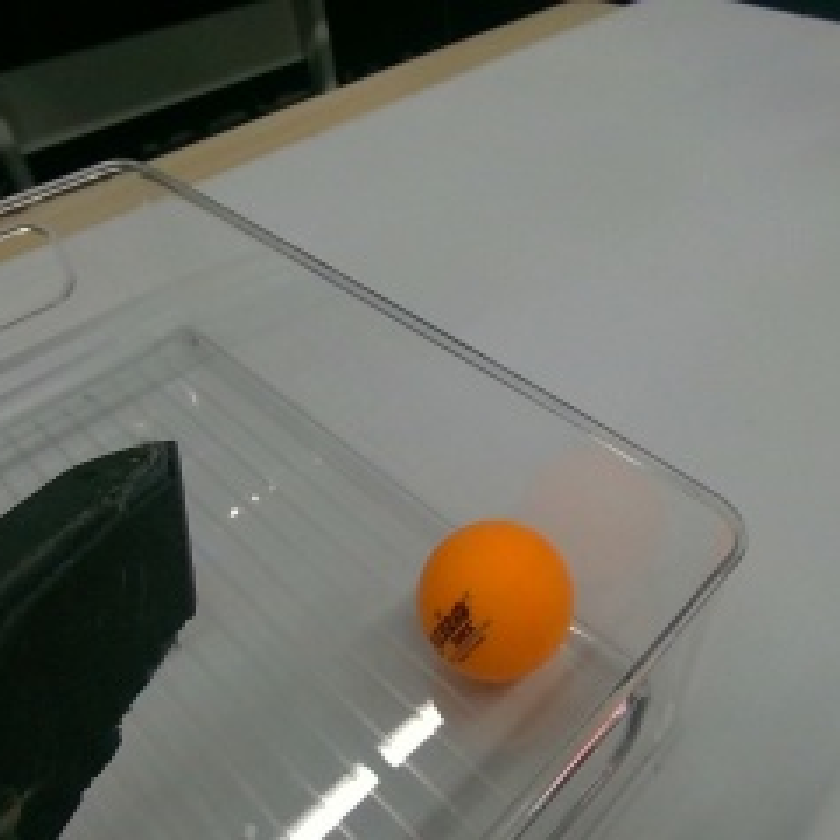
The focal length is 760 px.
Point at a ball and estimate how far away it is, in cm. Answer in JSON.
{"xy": [498, 596], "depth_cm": 18.4}
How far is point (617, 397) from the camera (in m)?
0.30
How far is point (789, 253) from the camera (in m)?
0.36
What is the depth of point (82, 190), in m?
0.28
